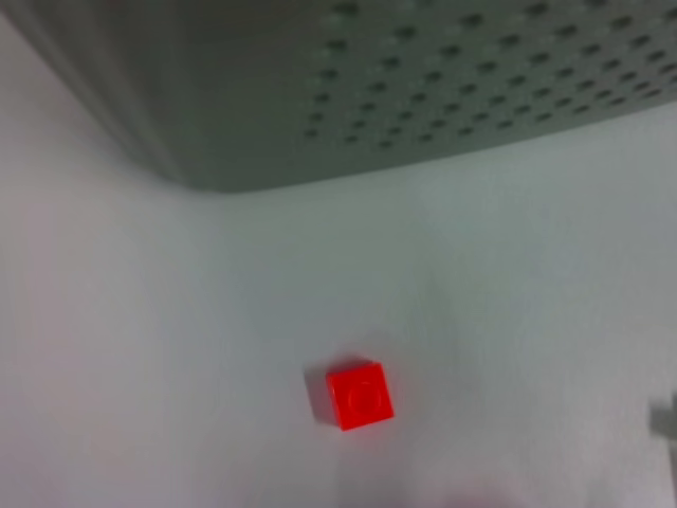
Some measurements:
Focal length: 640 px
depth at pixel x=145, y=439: 0.176 m
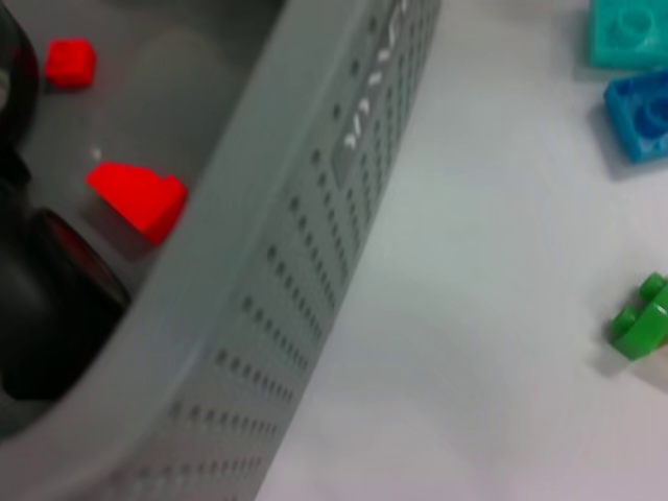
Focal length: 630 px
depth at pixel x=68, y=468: 0.065 m
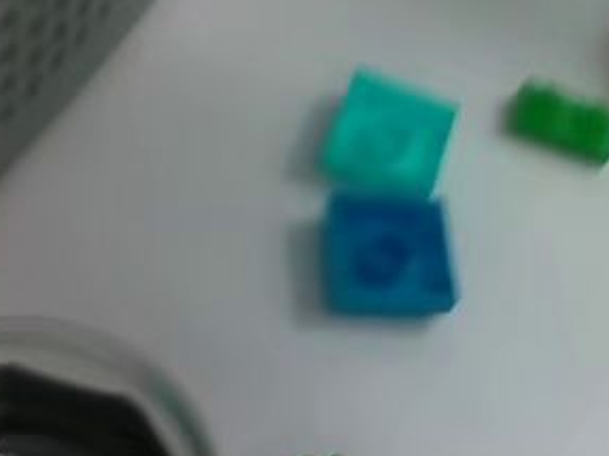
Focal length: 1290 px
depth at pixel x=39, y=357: 0.267 m
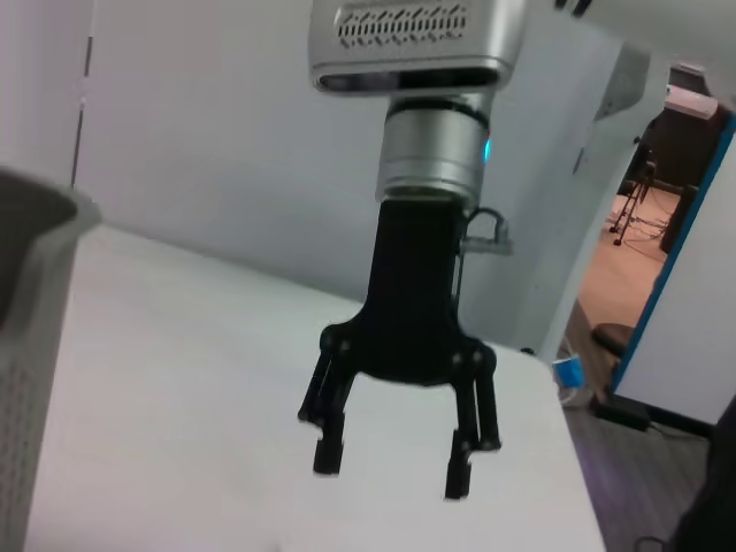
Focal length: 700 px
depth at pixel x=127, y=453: 0.466 m
